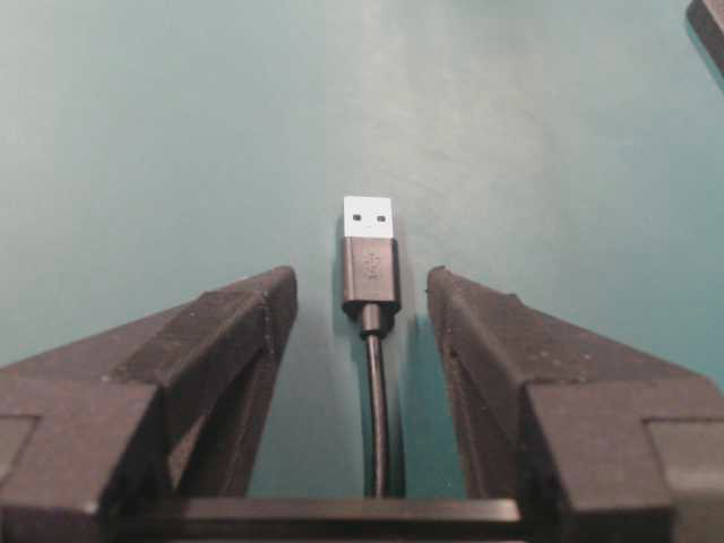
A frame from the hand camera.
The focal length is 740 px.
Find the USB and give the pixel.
column 369, row 267
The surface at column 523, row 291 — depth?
15.3cm
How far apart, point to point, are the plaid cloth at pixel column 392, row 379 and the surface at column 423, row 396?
No plaid cloth in view, so I can't say.
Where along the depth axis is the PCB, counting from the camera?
No PCB in view, so I can't say.
